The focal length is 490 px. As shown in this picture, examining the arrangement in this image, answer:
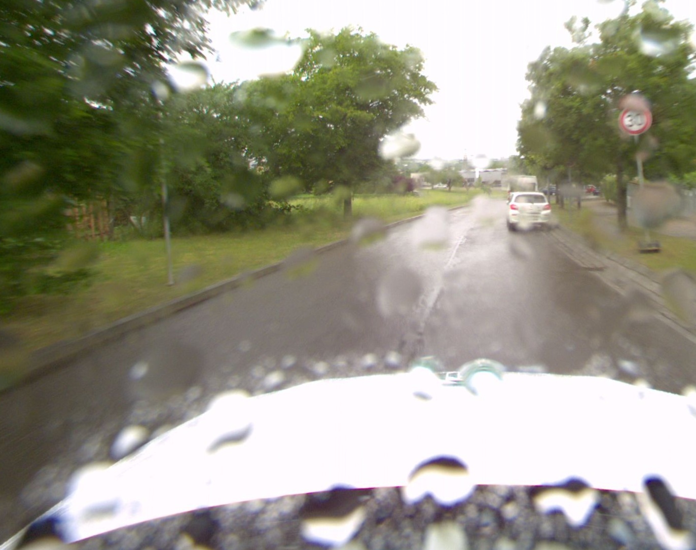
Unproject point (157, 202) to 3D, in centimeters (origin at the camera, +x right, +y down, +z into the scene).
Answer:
(-261, -108, 768)

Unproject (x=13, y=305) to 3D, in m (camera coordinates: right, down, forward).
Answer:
(-3.53, 0.24, 6.42)

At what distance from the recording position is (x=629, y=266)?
8.13 meters

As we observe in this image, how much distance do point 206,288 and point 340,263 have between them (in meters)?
3.45

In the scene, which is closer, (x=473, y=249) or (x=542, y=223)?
(x=473, y=249)

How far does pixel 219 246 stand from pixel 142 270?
396cm

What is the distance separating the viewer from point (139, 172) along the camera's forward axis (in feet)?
24.5

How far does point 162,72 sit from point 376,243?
29.1ft

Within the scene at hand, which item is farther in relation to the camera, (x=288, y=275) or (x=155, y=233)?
(x=155, y=233)

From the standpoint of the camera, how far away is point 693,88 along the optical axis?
855 centimetres

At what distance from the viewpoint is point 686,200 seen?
62.5 feet

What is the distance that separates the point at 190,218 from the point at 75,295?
32.2 feet

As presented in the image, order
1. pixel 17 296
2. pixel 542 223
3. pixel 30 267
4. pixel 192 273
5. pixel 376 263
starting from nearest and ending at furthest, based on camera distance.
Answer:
pixel 30 267, pixel 17 296, pixel 192 273, pixel 376 263, pixel 542 223

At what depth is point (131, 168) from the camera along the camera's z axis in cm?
610

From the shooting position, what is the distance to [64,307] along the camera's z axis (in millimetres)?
7125

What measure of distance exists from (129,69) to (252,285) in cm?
432

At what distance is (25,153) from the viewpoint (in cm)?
513

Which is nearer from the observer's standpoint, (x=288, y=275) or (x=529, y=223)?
(x=288, y=275)

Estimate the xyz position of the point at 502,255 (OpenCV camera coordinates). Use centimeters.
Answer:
(368, -40, 1126)

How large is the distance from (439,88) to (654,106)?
996 centimetres

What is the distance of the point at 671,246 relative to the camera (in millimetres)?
9174

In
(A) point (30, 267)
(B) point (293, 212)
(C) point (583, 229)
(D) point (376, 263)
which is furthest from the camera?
(B) point (293, 212)

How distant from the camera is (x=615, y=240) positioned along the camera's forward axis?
1077 centimetres
